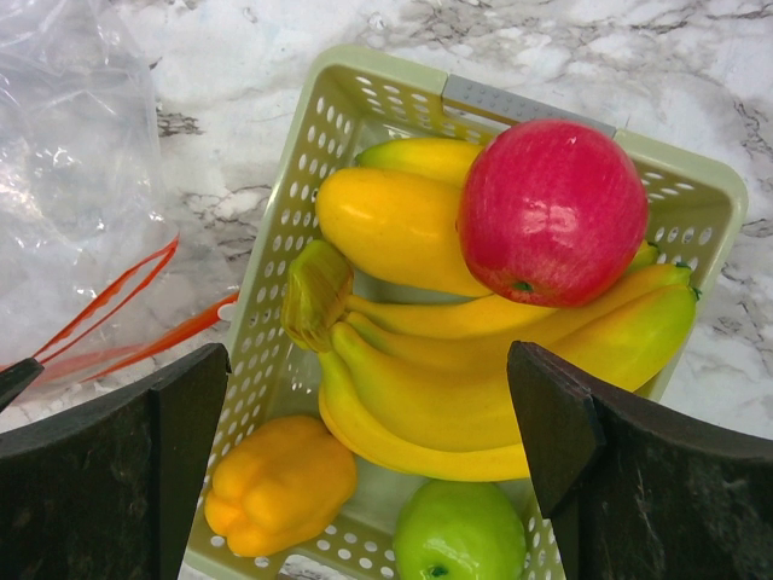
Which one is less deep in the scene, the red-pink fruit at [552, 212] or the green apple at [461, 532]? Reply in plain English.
The nearer to the camera, of the red-pink fruit at [552, 212] and the green apple at [461, 532], is the red-pink fruit.

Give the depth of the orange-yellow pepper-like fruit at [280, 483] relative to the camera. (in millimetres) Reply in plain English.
The depth of the orange-yellow pepper-like fruit at [280, 483] is 257 mm.

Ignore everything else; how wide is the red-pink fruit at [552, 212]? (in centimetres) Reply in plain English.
Width-wise, the red-pink fruit at [552, 212] comes in at 7.5 cm.

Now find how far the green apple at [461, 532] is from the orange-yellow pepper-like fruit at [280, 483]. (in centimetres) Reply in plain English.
The distance separating the orange-yellow pepper-like fruit at [280, 483] and the green apple at [461, 532] is roughly 10.3 cm.

